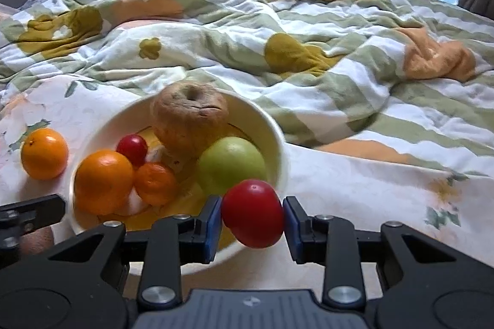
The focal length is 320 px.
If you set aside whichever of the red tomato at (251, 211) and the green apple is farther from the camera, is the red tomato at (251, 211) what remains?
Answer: Yes
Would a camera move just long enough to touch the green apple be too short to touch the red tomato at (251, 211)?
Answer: No
